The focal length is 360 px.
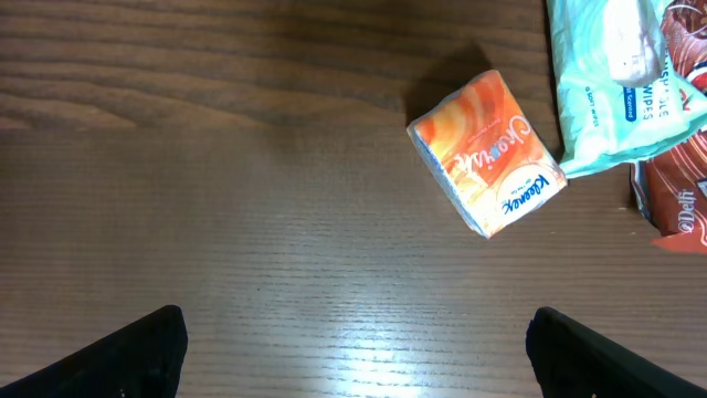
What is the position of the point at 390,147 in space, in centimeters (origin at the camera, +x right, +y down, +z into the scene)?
(2.0, -3.0, 20.9)

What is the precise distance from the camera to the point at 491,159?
0.180m

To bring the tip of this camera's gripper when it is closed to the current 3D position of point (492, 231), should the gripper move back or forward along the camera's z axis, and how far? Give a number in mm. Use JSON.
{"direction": "forward", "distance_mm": 95}

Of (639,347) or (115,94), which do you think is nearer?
(115,94)

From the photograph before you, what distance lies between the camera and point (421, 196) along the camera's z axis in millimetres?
214

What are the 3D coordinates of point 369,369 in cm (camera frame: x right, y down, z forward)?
(0.8, 10.8, 22.8)

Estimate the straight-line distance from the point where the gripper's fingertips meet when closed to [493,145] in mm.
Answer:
125

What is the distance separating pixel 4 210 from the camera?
21.0cm

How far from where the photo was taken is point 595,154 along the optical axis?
0.624 feet

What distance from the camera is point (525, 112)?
0.683 ft

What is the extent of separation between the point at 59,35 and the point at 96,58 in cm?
2.2

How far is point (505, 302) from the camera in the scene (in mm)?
224

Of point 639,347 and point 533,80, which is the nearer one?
point 533,80

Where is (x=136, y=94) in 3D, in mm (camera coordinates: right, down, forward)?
(-125, -60, 202)

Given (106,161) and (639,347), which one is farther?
(639,347)

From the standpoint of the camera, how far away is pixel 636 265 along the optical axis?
0.223 metres

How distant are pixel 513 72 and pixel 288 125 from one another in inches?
5.21

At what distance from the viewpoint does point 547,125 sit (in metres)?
0.209

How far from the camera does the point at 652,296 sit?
226 millimetres

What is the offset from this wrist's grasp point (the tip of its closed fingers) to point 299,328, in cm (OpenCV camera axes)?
(-3.5, 4.7, 12.8)

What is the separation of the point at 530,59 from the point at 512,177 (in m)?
0.075

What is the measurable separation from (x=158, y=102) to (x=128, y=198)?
0.195ft

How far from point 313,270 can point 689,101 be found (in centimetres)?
21.1

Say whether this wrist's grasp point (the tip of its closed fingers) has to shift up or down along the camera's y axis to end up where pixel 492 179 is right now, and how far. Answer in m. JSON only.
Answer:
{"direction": "up", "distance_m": 0.044}

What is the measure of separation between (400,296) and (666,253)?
16.9cm
